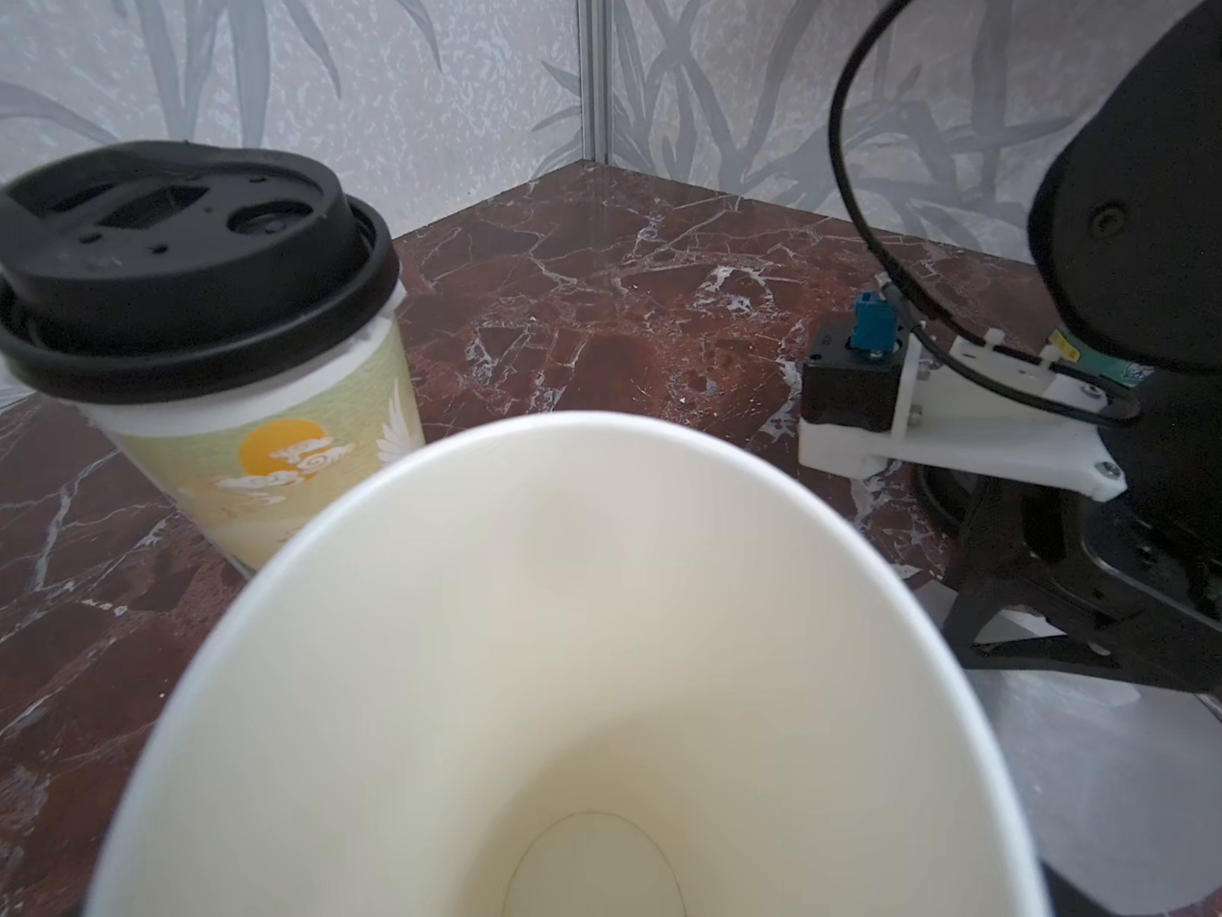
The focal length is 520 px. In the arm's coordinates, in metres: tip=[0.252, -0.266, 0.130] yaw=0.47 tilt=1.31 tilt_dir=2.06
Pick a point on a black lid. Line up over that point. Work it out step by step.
Black lid: pixel (196, 265)
Going straight down, the gripper lands at: (601, 895)
Error right in the image ≈ -0.073 m
Error up in the image ≈ 0.063 m
Image right, in the arm's axes = (cos(yaw), sin(yaw)) = (cos(0.47), sin(0.47)) = (0.892, 0.453)
Image up, in the arm's axes = (-sin(yaw), cos(yaw)) = (-0.453, 0.892)
Move = error right × image right + error up × image up = -0.073 × (0.892, 0.453) + 0.063 × (-0.453, 0.892) = (-0.094, 0.023) m
Target = tip + move = (0.252, -0.266) + (-0.094, 0.023) = (0.158, -0.243) m
Length of the move = √((-0.094)² + 0.023²) = 0.097 m
Lined up before moving (within 0.02 m)? 0.097 ≥ 0.02, so no
